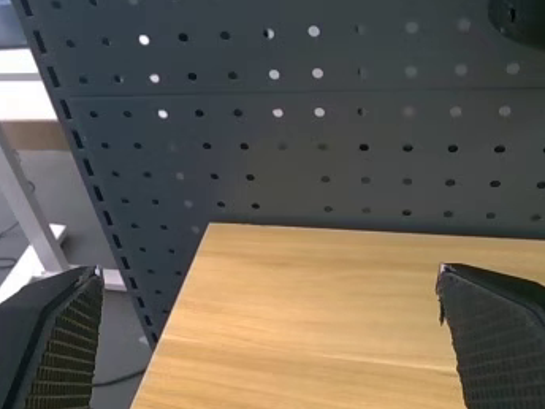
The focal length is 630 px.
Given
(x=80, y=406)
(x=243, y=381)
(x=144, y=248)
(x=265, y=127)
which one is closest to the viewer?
(x=80, y=406)

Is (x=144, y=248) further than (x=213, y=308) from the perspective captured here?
Yes

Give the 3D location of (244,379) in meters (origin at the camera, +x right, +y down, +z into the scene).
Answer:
(-0.015, 0.096, 0.338)

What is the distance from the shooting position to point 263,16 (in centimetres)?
33.8

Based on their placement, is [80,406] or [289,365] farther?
[289,365]

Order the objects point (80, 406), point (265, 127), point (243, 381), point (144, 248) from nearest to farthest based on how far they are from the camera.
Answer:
point (80, 406), point (243, 381), point (265, 127), point (144, 248)

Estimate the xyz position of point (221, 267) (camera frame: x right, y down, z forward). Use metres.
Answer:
(-0.034, 0.042, 0.412)

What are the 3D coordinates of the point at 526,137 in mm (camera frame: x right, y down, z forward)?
(136, -36, 349)

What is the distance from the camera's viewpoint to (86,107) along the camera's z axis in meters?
0.420

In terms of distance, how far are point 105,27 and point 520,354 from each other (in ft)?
1.126

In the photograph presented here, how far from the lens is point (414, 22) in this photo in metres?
0.321

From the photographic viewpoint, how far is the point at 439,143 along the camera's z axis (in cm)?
36.5

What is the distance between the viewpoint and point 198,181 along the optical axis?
1.428 feet

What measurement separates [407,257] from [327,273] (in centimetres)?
5.0

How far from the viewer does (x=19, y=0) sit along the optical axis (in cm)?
37.7

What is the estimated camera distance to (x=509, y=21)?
0.753 ft

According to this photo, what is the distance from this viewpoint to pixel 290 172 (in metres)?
0.406

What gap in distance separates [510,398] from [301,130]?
1.015 feet

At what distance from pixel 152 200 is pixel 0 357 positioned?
39.8cm

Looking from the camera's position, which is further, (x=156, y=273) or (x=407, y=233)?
(x=156, y=273)

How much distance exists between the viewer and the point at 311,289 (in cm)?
38.3

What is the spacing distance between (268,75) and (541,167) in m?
0.160

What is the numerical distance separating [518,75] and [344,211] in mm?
137
